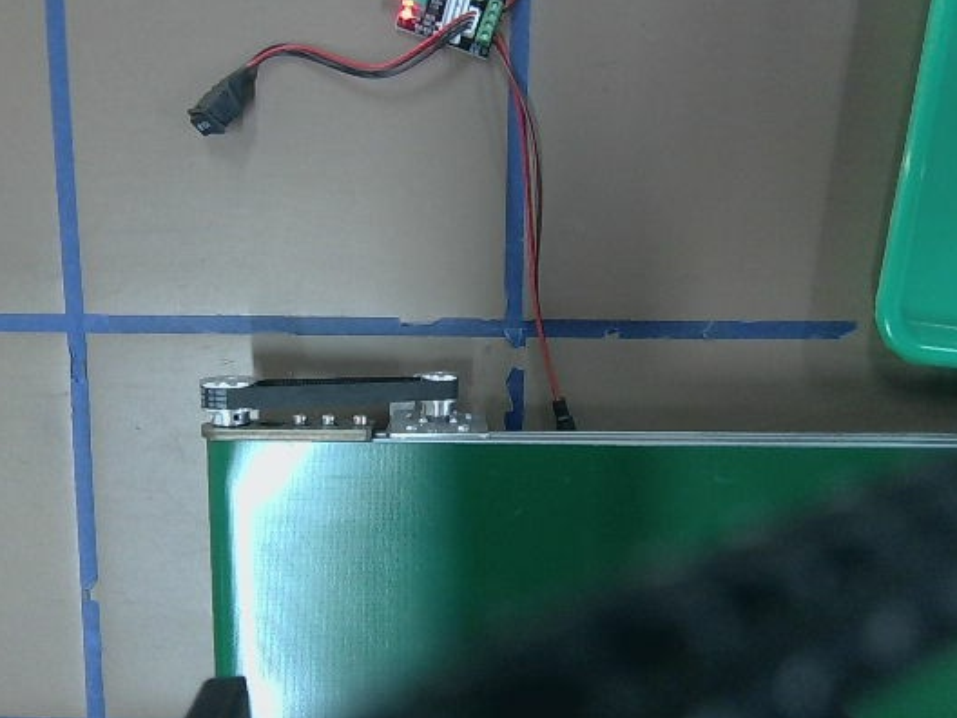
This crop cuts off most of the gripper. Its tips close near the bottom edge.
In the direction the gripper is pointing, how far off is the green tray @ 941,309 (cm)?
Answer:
~30.3 cm.
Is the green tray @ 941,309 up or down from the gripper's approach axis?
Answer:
Up.
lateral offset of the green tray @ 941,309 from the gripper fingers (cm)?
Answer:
25.9 cm right.
